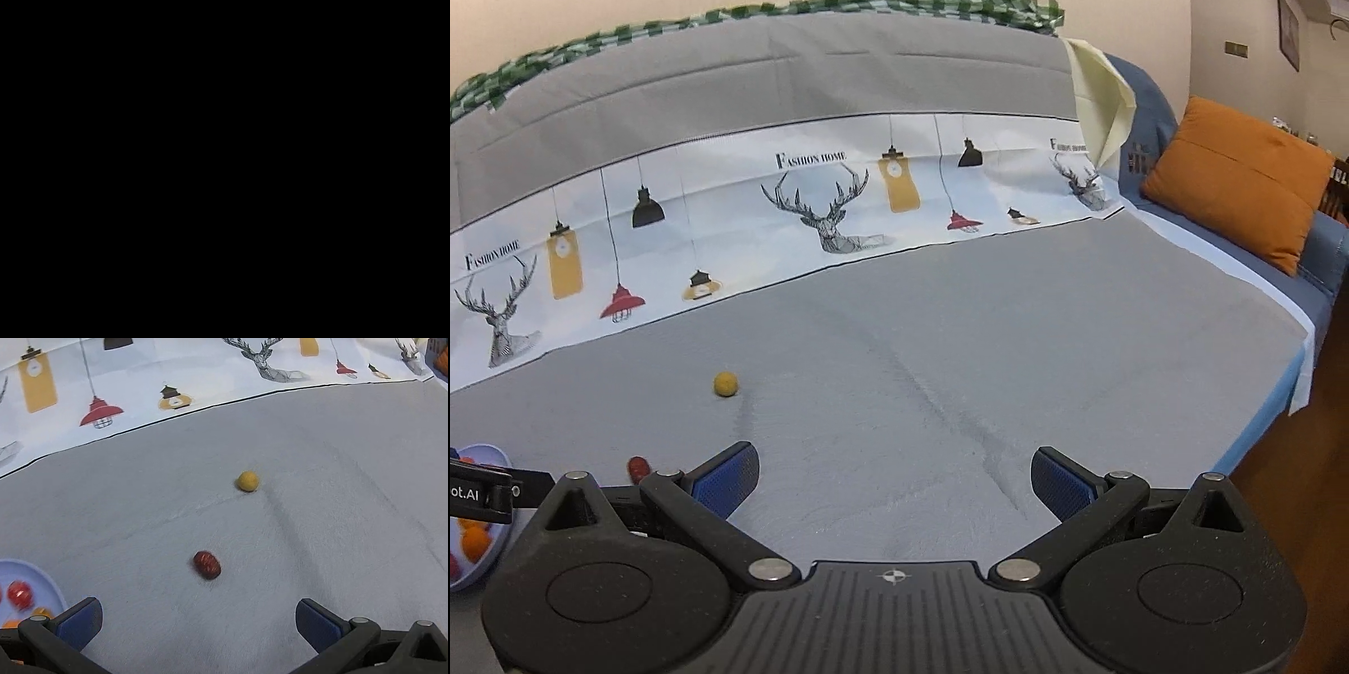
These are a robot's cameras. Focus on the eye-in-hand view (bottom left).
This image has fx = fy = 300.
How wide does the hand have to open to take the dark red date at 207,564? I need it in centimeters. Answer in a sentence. The dark red date at 207,564 measures 3.2 cm across.
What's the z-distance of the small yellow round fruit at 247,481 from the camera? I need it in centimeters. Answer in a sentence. In camera coordinates, the small yellow round fruit at 247,481 has a depth of 37.4 cm.
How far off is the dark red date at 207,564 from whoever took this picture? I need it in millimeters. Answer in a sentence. Relative to the camera, the dark red date at 207,564 sits at a depth of 298 mm.
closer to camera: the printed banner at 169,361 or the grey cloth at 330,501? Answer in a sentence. Measured from the camera, the closer of the printed banner at 169,361 and the grey cloth at 330,501 is the grey cloth.
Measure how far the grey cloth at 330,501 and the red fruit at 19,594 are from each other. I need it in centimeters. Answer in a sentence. The distance from the grey cloth at 330,501 to the red fruit at 19,594 is 38.5 cm.
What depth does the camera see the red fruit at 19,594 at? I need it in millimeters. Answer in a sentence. The distance from the camera to the red fruit at 19,594 is 261 mm.
